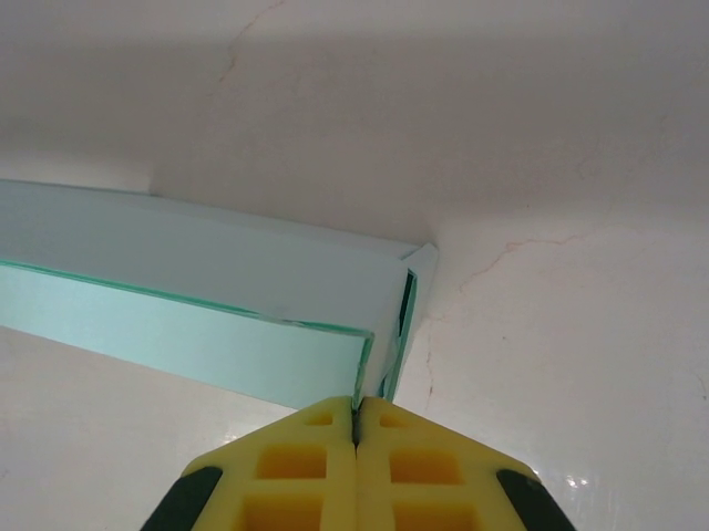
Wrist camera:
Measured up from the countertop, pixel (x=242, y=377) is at 0.098 meters.
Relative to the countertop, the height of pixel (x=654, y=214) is 0.000 meters.
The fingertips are 0.114 meters off the countertop.
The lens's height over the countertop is 0.205 meters.
